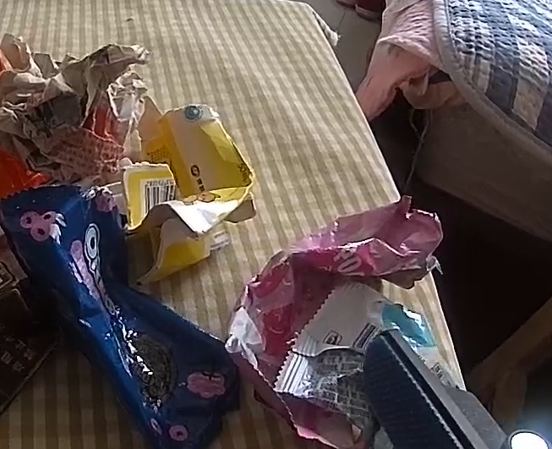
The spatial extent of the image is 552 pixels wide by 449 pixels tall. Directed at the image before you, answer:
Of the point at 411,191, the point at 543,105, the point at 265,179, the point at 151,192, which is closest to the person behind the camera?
the point at 151,192

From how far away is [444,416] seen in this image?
0.279ft

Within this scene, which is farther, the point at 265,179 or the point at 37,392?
the point at 265,179

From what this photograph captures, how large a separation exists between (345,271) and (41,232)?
12.8cm

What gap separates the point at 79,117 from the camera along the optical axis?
203mm

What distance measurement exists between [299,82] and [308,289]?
208 mm

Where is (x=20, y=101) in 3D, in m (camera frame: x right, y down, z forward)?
(-0.114, -0.055, 0.209)

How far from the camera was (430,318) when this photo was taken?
0.270 m

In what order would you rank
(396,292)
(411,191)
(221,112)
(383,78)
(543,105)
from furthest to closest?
(411,191) → (383,78) → (543,105) → (221,112) → (396,292)

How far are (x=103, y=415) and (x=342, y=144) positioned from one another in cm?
22.8

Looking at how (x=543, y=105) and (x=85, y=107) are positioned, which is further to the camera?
(x=543, y=105)

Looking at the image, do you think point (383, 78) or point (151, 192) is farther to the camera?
point (383, 78)

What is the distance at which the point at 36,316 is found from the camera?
0.620ft

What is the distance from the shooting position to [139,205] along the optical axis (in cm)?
22.3

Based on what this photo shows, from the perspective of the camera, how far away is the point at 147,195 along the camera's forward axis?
22.9 cm

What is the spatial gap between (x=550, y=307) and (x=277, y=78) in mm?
387

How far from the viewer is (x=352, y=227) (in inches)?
9.75

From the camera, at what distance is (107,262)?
0.215 m

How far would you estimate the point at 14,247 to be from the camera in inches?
7.04

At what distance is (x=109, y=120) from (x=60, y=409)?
0.128 m

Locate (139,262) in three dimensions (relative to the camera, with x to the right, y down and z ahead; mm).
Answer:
(-59, 17, 220)

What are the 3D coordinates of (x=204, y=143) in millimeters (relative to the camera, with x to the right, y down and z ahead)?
(-36, -42, 264)

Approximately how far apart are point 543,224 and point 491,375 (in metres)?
0.199
